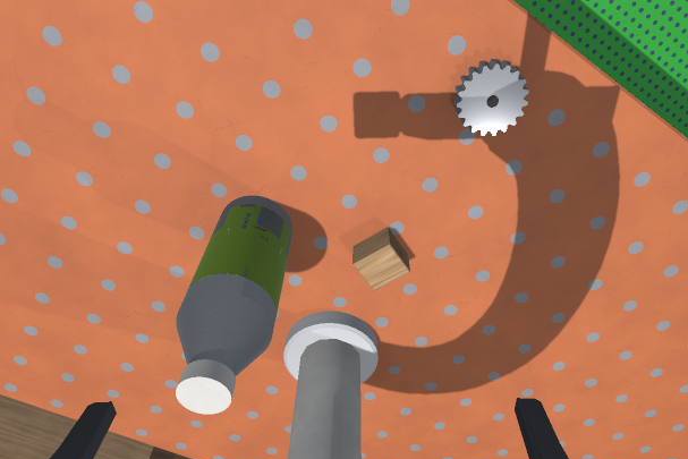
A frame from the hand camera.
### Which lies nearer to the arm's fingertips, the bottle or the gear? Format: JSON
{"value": "bottle"}

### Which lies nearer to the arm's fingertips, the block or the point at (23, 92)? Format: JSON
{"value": "block"}

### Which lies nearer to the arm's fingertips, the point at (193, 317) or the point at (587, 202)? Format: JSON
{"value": "point at (193, 317)"}

